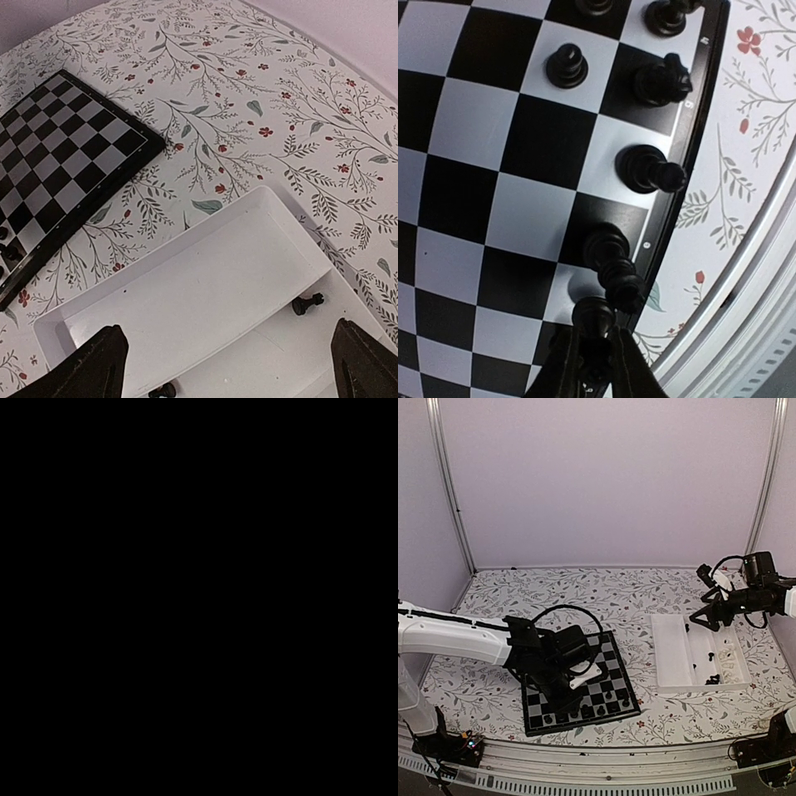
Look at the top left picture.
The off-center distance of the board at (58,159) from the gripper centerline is 8.2 inches to the left.
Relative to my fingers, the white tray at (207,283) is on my left.
